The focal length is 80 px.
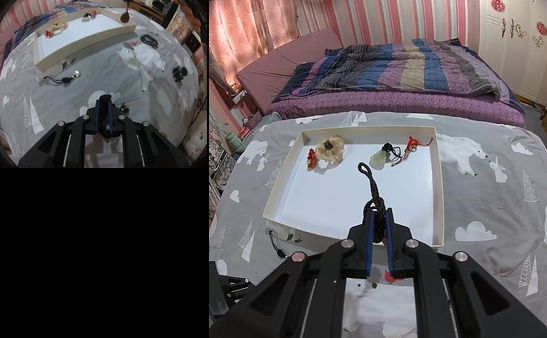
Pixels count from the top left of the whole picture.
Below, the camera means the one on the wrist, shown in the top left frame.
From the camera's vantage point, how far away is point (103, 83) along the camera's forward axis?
0.493ft

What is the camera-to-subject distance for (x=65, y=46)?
14.0cm

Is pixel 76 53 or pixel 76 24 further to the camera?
pixel 76 24

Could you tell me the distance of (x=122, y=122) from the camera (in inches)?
2.74

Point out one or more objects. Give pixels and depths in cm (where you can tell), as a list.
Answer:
- black braided cord (105, 97)
- brown teardrop pendant (125, 17): 16.3 cm
- black ornament (179, 73)

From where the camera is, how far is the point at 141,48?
201 mm

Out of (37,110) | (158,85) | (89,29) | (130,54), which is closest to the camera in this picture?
(37,110)

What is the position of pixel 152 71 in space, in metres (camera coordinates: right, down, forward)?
(0.124, -0.028, 0.172)

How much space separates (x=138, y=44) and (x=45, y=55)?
271mm

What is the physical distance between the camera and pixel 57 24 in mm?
212

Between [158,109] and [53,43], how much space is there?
327mm

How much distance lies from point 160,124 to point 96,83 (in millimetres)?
165

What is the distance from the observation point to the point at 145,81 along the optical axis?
16.0 cm

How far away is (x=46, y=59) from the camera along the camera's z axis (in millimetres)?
130

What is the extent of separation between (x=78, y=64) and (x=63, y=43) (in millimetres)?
95

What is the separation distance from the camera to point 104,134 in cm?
10.7

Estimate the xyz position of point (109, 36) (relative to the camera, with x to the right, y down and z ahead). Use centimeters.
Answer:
(1.8, -12.8, 19.9)
